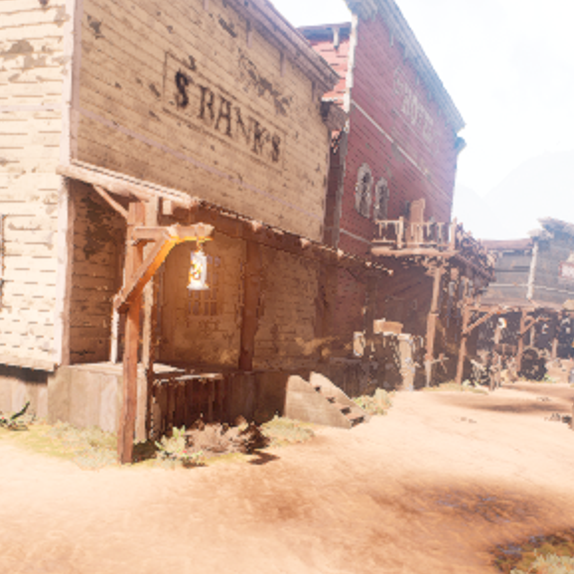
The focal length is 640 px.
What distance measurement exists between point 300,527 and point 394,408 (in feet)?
33.0

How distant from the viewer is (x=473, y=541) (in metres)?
6.22

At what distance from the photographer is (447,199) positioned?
34512 millimetres

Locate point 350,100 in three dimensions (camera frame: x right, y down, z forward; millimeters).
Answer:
(2087, -5673, 21253)

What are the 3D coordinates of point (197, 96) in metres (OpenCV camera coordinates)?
(-1.72, -3.66, 13.72)

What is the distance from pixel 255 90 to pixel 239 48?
3.21 ft

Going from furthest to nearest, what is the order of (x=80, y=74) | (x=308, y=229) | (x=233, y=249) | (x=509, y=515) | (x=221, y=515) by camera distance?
(x=308, y=229), (x=233, y=249), (x=80, y=74), (x=509, y=515), (x=221, y=515)

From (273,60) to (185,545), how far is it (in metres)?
13.3

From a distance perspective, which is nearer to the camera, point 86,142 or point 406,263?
point 86,142

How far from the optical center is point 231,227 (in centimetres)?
1111

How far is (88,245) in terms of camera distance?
11064 millimetres

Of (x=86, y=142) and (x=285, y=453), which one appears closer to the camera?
(x=285, y=453)

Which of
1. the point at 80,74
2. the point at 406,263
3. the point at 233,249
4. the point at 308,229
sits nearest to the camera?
the point at 80,74

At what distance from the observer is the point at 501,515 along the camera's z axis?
7244mm

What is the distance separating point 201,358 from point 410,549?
8.89 metres

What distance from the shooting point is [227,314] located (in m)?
15.1

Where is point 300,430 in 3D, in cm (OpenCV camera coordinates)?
(27, 264, 1134)

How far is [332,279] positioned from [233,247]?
261cm

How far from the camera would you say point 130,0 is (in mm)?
11917

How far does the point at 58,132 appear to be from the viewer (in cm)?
1080

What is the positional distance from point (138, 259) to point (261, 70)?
8.89 metres

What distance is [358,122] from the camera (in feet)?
72.5
